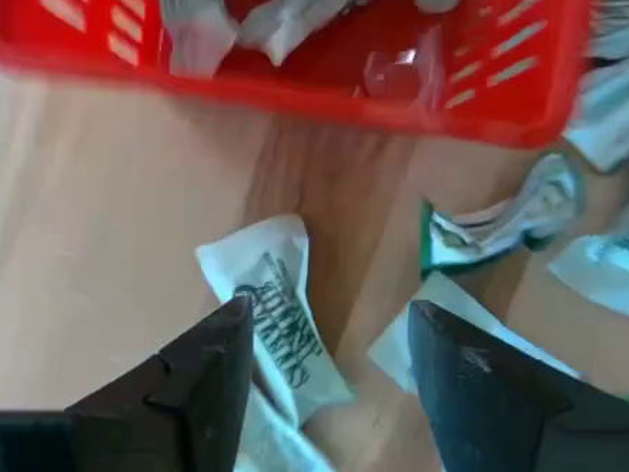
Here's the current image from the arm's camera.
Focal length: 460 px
Depth-wise, of the spot at column 261, row 154 and the spot at column 511, row 70, the nearer is the spot at column 511, row 70.
The sachet located at column 281, row 325 lies at roughly 136 millimetres from the camera.
Between the spot at column 264, row 317 and the spot at column 586, row 385, the lens is nearest to the spot at column 586, row 385.
The spot at column 375, row 143 lies at roughly 143 millimetres from the camera.
The distance from the camera to the spot at column 39, row 136 is 143 millimetres.
Seen from the camera, the spot at column 408, row 10 lies at a depth of 137 millimetres.
